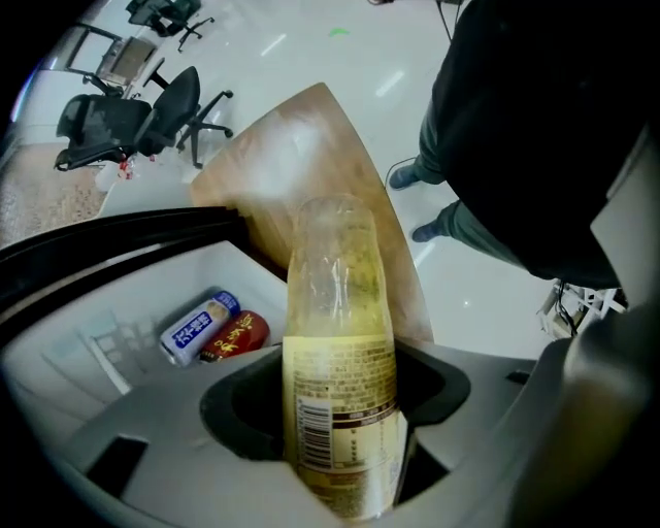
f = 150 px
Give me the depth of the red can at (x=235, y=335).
194 mm.
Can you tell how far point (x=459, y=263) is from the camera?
922 mm.
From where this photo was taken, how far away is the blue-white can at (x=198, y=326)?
171 mm.
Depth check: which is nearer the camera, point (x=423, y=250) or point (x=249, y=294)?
Point (x=249, y=294).
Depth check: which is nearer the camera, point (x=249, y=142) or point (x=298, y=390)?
Point (x=298, y=390).
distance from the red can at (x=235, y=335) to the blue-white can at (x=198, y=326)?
56 mm.
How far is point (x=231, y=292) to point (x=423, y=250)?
1062 mm.
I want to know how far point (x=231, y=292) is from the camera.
239 mm.
